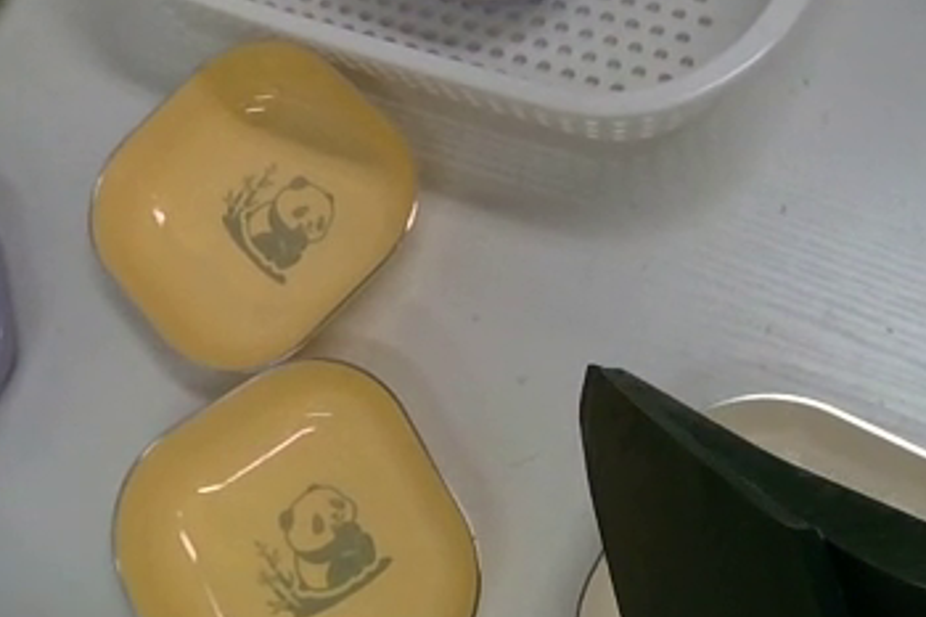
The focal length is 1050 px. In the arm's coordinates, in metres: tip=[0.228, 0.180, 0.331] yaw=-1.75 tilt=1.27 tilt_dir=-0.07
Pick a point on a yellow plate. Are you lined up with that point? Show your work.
Yellow plate: pixel (292, 538)
Where the gripper would land if it went straight down: (551, 576)
Gap right in the image ≈ -0.109 m
Gap up in the image ≈ 0.019 m
Image right, in the arm's axes = (cos(yaw), sin(yaw)) = (cos(-1.75), sin(-1.75)) = (-0.178, -0.984)
Image up, in the arm's axes = (-sin(yaw), cos(yaw)) = (0.984, -0.178)
Move = gap right * image right + gap up * image up = -0.109 * (-0.178, -0.984) + 0.019 * (0.984, -0.178) = (0.038, 0.104) m
Target = tip + move = (0.228, 0.180) + (0.038, 0.104) = (0.266, 0.284) m
Length of the move = sqrt(0.038^2 + 0.104^2) = 0.111 m
Lined up (within 0.02 m)? 0.111 >= 0.02, so no
